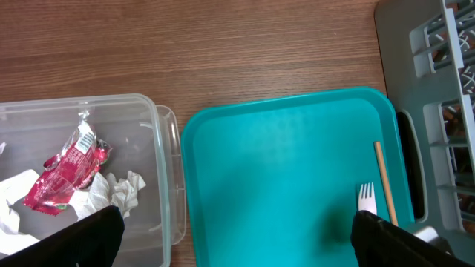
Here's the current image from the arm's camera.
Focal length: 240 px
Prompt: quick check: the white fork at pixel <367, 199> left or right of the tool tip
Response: Relative to the gripper, the white fork at pixel <367, 199> is on the right.

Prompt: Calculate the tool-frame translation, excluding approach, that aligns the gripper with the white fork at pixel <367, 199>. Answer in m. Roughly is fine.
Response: The sideways and vertical offset from the gripper's axis to the white fork at pixel <367, 199> is 0.18 meters to the right and 0.16 meters down.

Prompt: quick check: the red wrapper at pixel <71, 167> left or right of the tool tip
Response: Relative to the gripper, the red wrapper at pixel <71, 167> is on the left.

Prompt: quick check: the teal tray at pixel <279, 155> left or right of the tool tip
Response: Relative to the gripper, the teal tray at pixel <279, 155> is on the right.

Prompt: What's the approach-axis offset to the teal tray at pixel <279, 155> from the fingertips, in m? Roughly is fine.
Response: Only counting the approach direction, the teal tray at pixel <279, 155> is forward of the fingertip plane by 0.22 meters.

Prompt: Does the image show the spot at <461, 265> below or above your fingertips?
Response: In the image, the spot at <461, 265> is below the fingertips.

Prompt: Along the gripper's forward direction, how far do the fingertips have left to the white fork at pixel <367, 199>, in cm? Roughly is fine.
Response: The remaining forward travel before the fingers are even with the white fork at pixel <367, 199> is 19 centimeters.

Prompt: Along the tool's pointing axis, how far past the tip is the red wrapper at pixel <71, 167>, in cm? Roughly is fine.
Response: Looking down the gripper's axis, the fingertips are behind the red wrapper at pixel <71, 167> by 18 centimeters.

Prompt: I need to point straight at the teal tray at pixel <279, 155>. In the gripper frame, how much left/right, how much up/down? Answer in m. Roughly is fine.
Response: The in-plane displacement from the gripper axis to the teal tray at pixel <279, 155> amounts to 0.06 meters to the right and 0.11 meters down.

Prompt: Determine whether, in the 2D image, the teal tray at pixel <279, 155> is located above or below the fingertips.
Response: The teal tray at pixel <279, 155> appears above the fingertips in the 2D image.

